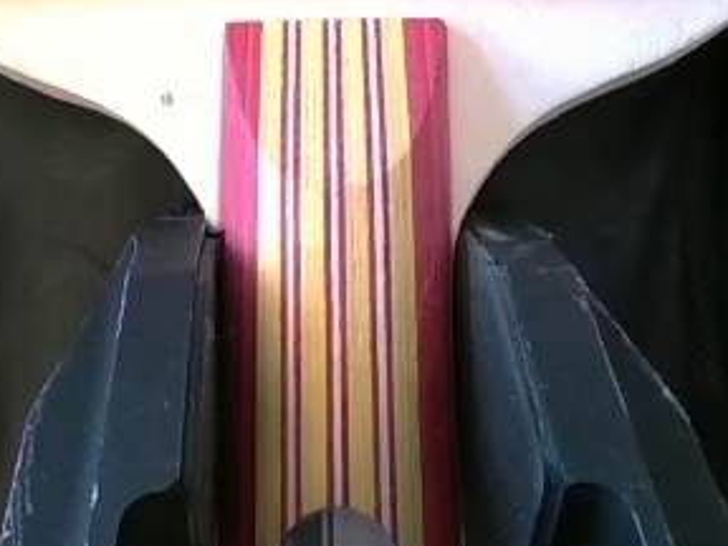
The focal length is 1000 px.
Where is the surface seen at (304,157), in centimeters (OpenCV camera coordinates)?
(-0.7, -1.3, 11.5)

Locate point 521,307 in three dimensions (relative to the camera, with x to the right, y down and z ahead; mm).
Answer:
(15, 3, 101)

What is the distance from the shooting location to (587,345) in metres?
0.10

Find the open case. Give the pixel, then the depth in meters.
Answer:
[643,206], 0.143 meters

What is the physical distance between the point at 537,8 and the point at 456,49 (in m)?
0.01

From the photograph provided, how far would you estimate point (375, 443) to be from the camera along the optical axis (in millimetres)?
110

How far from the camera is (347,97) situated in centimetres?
11.6

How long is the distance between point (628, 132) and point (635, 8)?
0.080 feet

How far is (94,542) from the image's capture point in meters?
0.08

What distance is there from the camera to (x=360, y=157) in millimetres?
115

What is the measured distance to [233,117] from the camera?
0.12 meters

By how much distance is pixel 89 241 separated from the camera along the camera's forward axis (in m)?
0.14

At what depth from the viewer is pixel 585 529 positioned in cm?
8.7

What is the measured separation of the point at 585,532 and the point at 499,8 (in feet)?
0.21
